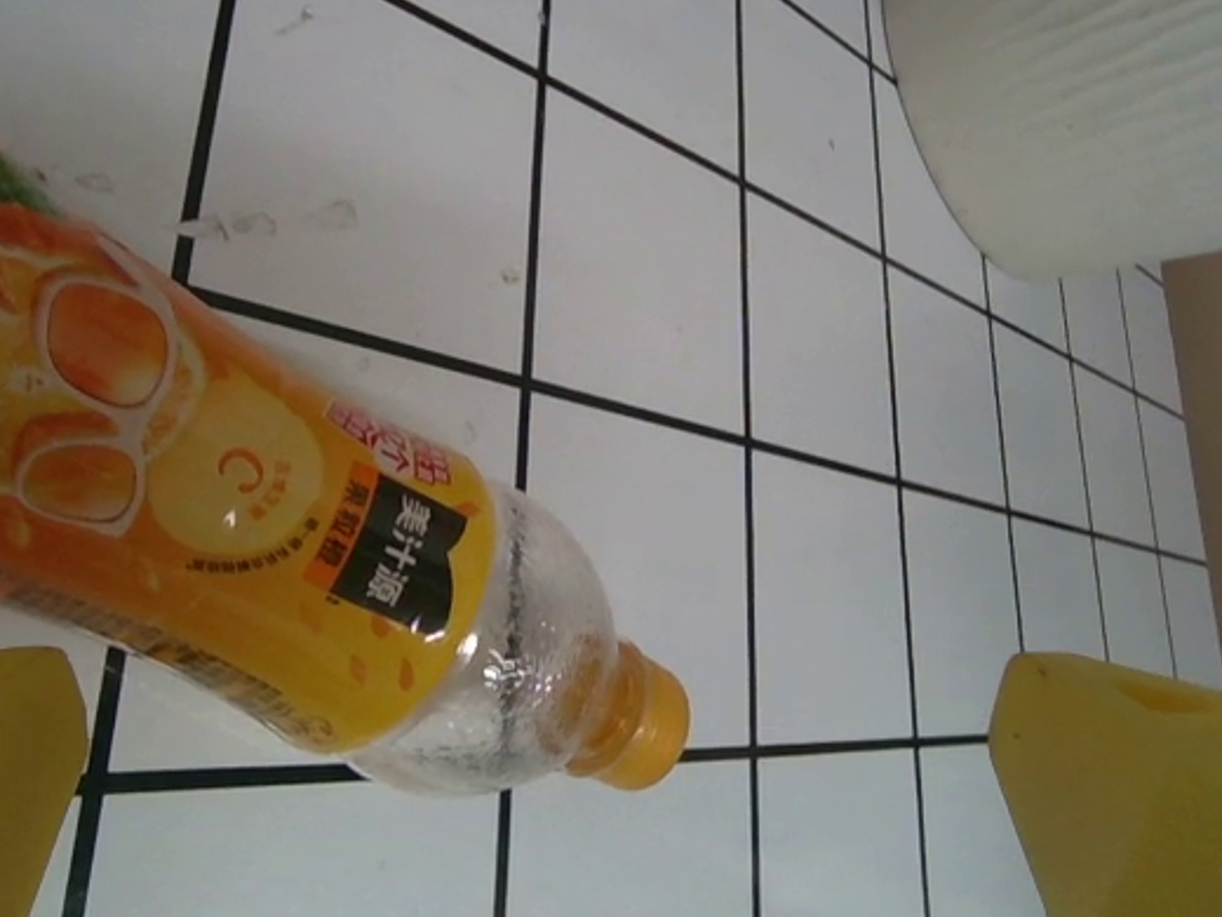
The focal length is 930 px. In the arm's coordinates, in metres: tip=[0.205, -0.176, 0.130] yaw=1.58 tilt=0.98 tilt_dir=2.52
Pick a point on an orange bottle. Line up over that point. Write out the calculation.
Orange bottle: at (224, 516)
Where the gripper would land: (232, 669)
Offset right in the picture ≈ -0.009 m
Offset up in the picture ≈ 0.022 m
Picture right, in the arm's axes = (cos(yaw), sin(yaw)) = (cos(1.58), sin(1.58)) = (-0.009, 1.000)
Picture up, in the arm's axes = (-sin(yaw), cos(yaw)) = (-1.000, -0.009)
Move = offset right × picture right + offset up × picture up = -0.009 × (-0.009, 1.000) + 0.022 × (-1.000, -0.009) = (-0.022, -0.009) m
Target = tip + move = (0.205, -0.176) + (-0.022, -0.009) = (0.183, -0.185) m
Distance to move = √((-0.022)² + (-0.009)²) = 0.024 m
Already lined up (within 0.02 m)? 0.024 ≥ 0.02, so no
